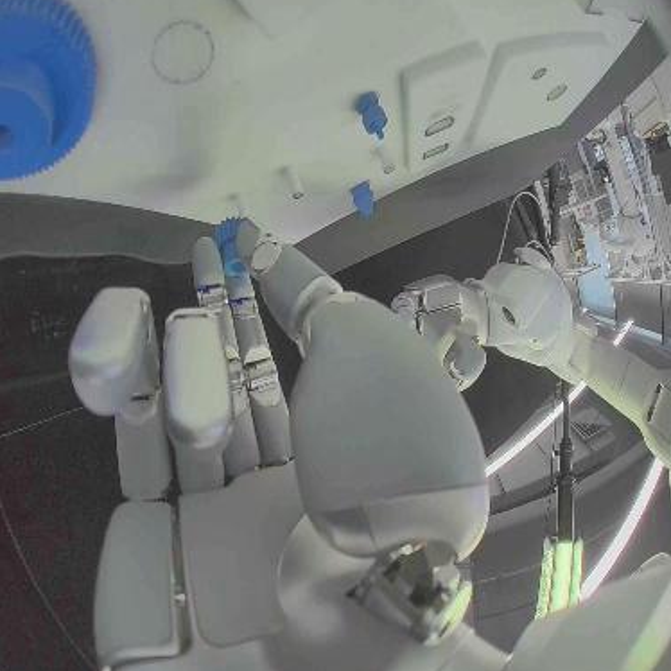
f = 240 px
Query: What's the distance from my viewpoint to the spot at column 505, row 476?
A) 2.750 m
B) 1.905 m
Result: A) 2.750 m
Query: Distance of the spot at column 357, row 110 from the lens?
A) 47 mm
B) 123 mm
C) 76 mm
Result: B) 123 mm
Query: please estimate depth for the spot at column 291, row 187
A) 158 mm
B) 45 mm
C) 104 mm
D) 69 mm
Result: A) 158 mm
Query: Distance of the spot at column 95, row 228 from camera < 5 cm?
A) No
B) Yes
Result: A) No
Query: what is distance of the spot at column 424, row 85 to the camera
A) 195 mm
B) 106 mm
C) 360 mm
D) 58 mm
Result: B) 106 mm
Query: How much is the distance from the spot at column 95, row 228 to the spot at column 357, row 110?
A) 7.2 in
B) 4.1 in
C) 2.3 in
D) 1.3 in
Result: A) 7.2 in
